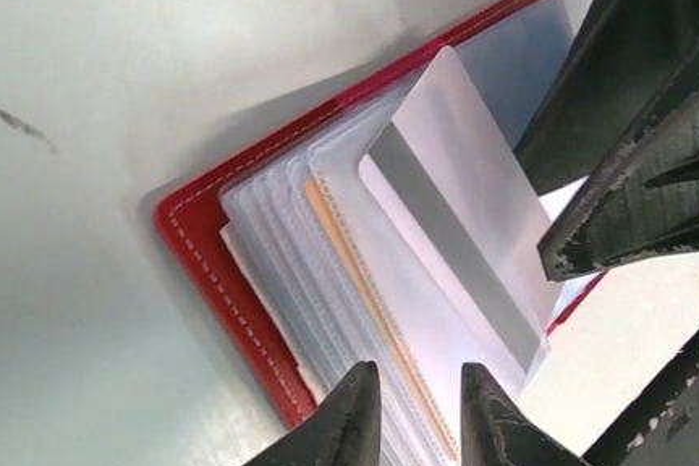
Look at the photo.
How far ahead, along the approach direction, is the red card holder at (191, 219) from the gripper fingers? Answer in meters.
0.03
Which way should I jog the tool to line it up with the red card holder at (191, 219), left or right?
left
